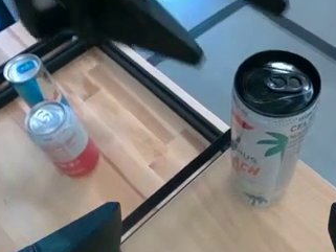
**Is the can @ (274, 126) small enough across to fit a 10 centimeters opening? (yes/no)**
Yes.

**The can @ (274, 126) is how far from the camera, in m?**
Roughly 0.21 meters.

